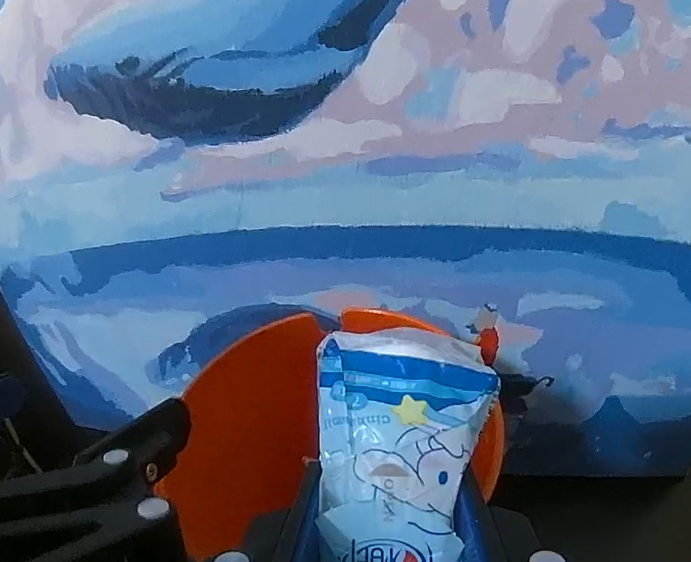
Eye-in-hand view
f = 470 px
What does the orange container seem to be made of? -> Smooth plastic
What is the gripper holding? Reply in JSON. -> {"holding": "blue and white packet"}
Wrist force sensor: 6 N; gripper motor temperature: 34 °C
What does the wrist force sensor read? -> The wrist force sensor reads 6 N.
Estimate the camera's range to the blue-and-white wrapper near x=402, y=458. Use cm. -> The estimated depth of the blue-and-white wrapper near x=402, y=458 from the camera is 10 cm.
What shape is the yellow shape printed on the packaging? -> It is a five-pointed star.
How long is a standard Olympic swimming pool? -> An Olympic swimming pool is 50 metres long.
